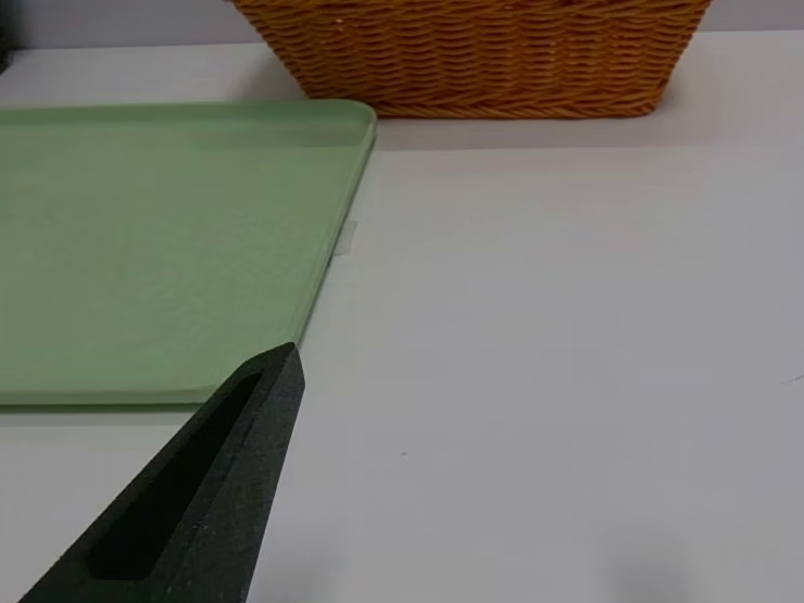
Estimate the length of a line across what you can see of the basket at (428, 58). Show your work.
Actual span: about 23.4 cm
Edges: (280, 59), (677, 59)
Span in pixels = 677 - 280 = 397 px
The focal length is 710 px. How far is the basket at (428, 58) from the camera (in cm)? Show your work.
Depth = focal length * actual span / span in pixels = 710 * 23.4 / 397 = 41.8 cm
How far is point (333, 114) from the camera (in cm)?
43.9
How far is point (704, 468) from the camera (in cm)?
23.3
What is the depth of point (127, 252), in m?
0.338
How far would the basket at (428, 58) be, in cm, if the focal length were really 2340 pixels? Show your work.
Depth = focal length * actual span / span in pixels = 2340 * 23.4 / 397 = 137.9 cm
